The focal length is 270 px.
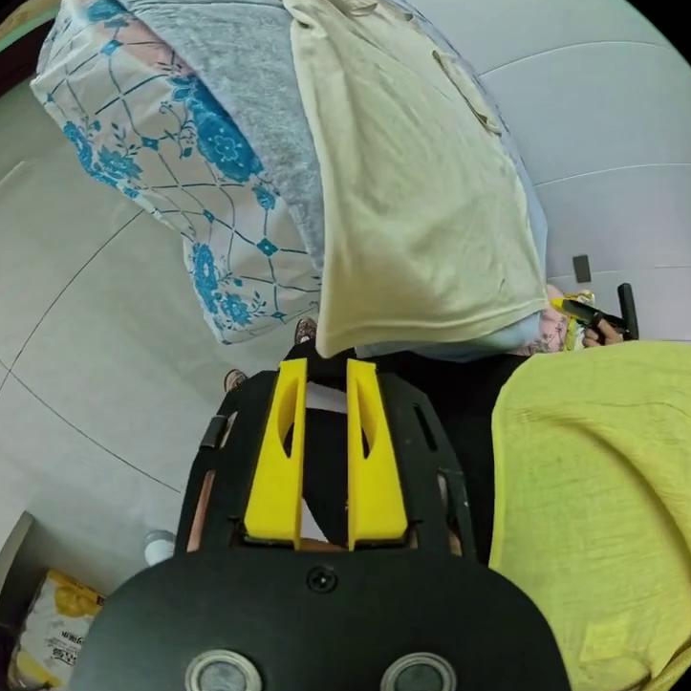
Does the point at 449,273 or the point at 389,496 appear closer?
the point at 389,496

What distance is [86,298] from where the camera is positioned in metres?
0.668

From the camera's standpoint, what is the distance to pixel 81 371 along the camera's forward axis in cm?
64.4

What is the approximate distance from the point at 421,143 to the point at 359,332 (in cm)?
24.5

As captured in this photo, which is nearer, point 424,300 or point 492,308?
point 424,300

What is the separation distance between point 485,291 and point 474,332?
0.070 metres

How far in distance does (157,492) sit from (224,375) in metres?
0.558

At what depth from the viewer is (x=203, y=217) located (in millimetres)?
228

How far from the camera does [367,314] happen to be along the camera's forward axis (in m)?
0.215

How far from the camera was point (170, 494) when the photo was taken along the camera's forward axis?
815 mm

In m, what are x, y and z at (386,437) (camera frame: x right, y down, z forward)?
(0.014, 0.029, 0.083)

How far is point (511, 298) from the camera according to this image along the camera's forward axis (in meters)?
0.409

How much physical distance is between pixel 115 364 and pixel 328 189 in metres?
0.995

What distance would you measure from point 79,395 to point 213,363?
537 millimetres

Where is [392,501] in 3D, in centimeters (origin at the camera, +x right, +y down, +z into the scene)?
(1.3, 4.2, 6.5)

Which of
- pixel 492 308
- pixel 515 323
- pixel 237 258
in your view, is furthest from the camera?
pixel 515 323

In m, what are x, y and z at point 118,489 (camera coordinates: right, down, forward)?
(-0.839, 0.520, 0.673)

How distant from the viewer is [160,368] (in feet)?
2.770

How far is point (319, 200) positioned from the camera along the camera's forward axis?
6.35 inches

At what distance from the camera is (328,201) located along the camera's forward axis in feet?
0.521

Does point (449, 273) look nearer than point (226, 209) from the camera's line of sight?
No

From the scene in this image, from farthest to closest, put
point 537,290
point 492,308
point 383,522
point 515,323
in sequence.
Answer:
point 537,290 > point 515,323 > point 492,308 > point 383,522

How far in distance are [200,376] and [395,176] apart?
3.260ft
